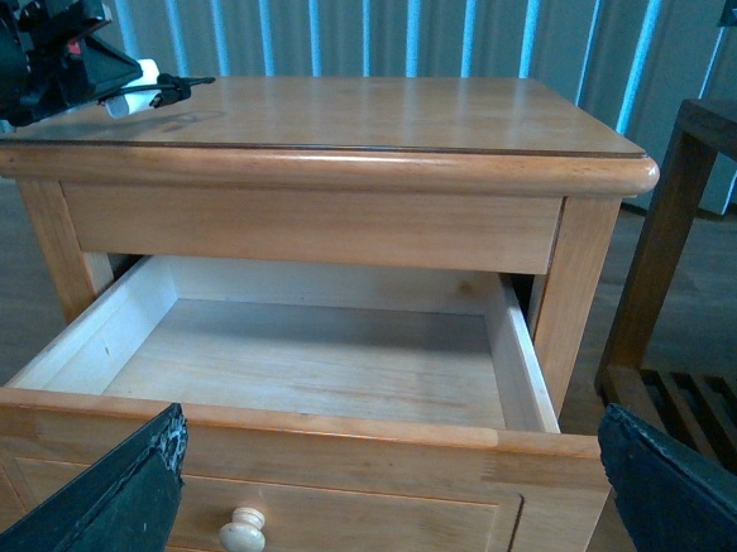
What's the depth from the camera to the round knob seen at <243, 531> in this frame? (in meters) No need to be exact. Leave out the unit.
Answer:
0.26
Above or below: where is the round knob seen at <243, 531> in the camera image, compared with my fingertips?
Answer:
below
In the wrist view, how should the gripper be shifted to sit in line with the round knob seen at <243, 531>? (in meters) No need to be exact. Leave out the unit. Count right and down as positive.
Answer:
-0.06, 0.17
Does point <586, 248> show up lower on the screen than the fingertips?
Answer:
no
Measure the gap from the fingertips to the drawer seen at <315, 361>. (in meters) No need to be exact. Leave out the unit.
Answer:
0.36
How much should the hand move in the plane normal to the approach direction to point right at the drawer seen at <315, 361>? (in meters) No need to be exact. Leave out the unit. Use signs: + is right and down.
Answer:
-0.03, 0.21
